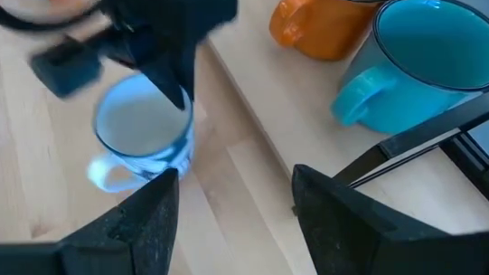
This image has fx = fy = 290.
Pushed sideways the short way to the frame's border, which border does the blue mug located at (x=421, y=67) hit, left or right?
right

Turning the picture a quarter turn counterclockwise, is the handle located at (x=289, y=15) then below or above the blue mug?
below

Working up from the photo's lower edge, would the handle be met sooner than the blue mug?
no

